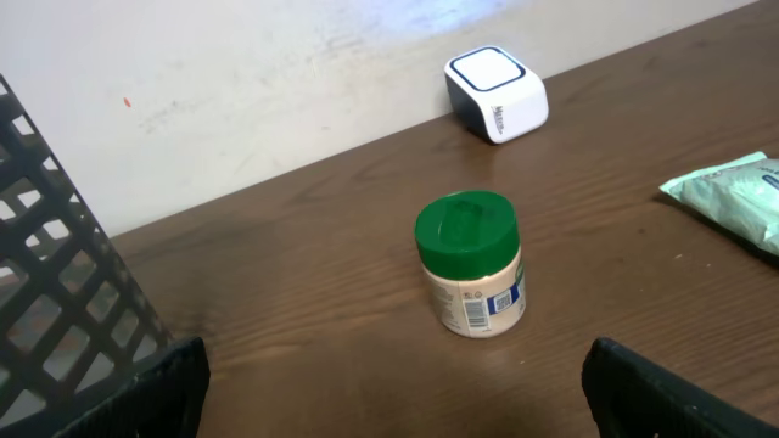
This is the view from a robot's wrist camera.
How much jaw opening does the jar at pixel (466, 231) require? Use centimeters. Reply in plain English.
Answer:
The real width of the jar at pixel (466, 231) is roughly 6.1 cm.
